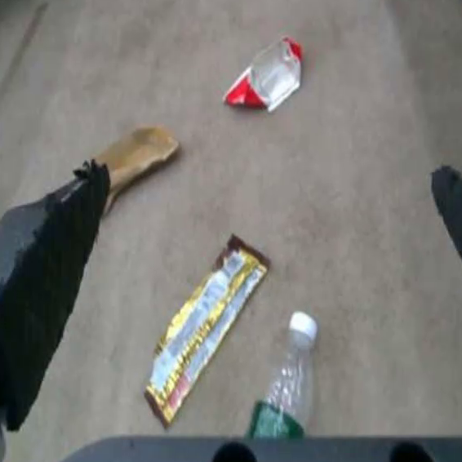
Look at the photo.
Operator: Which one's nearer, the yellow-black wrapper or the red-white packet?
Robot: The yellow-black wrapper is the nearer one.
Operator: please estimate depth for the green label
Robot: It's about 39.9 cm away.
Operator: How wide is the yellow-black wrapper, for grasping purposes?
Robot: Around 7.6 cm across.
